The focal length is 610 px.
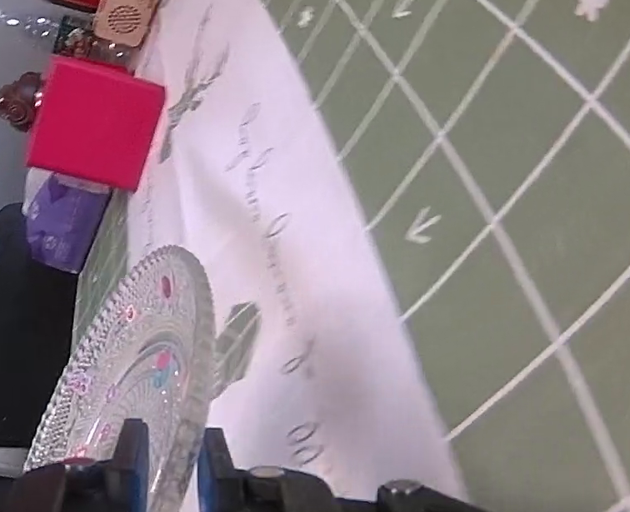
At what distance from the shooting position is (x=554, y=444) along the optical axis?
0.494ft

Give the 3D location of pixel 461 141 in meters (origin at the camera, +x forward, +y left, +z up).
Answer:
(0.212, -0.052, 0.039)

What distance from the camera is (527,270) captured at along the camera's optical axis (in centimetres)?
17.5

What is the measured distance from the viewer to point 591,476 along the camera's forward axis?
0.138m

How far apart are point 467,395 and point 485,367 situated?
0.011 meters

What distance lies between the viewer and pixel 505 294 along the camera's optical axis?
0.592 ft

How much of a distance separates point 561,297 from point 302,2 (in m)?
0.260

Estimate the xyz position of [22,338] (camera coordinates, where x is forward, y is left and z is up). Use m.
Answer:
(0.762, 0.386, -0.109)

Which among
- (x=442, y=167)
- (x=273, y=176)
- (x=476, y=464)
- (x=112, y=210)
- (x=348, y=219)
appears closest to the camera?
(x=476, y=464)

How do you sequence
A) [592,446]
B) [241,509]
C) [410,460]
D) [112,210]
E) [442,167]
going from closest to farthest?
[241,509] < [592,446] < [410,460] < [442,167] < [112,210]

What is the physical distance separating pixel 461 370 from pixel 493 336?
1.6 cm

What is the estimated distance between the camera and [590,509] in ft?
0.443

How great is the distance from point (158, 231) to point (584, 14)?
1.345ft

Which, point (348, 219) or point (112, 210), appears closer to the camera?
point (348, 219)

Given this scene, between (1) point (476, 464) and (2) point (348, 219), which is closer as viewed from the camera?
(1) point (476, 464)

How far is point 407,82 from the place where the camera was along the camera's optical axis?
0.811 feet

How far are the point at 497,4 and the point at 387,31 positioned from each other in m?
0.071

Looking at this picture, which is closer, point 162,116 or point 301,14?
point 301,14

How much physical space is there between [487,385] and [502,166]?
6.8cm

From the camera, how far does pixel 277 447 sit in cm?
26.7

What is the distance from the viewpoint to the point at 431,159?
8.85 inches

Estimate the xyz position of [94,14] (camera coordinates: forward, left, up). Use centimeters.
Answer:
(77.0, 28.5, 33.5)

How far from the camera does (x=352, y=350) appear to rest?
23.9cm
